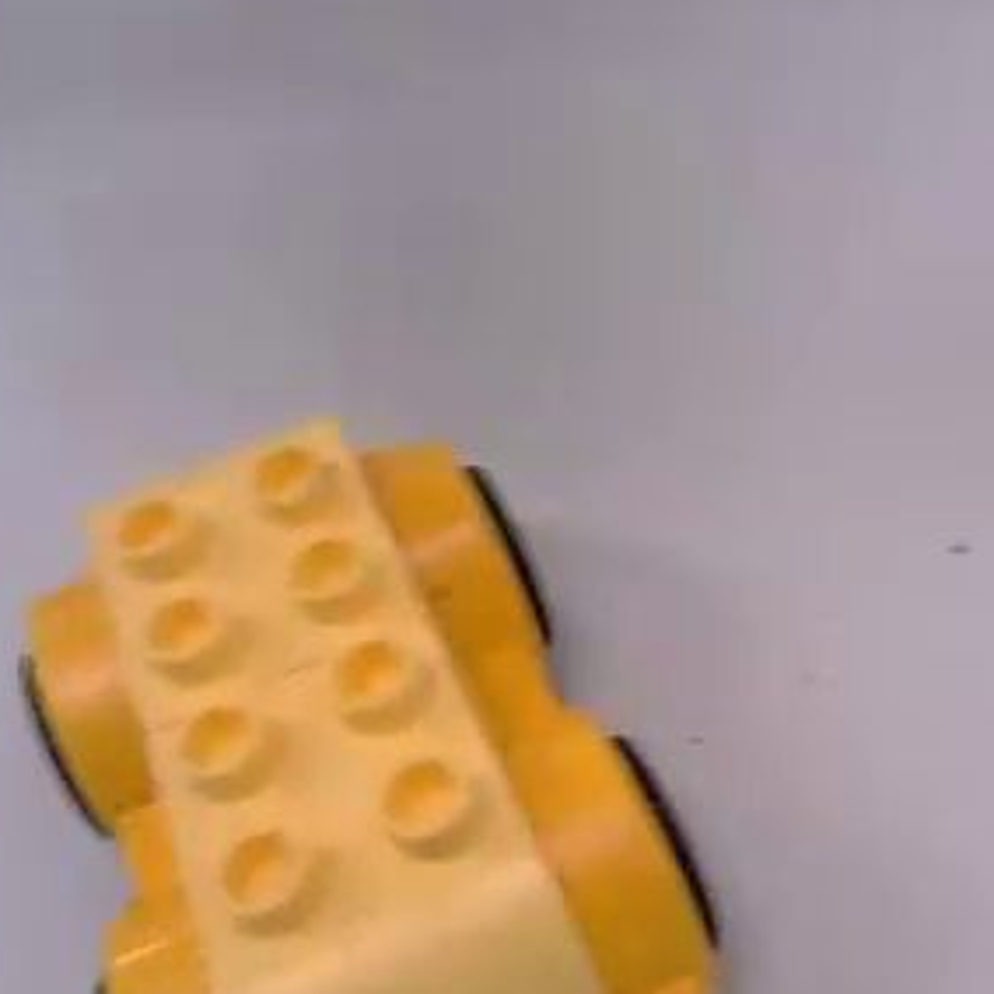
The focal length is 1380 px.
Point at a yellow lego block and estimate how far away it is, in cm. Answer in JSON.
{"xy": [414, 943], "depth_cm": 12.8}
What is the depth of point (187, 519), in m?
0.16
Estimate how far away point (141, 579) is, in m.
0.16
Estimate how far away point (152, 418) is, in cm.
23.2
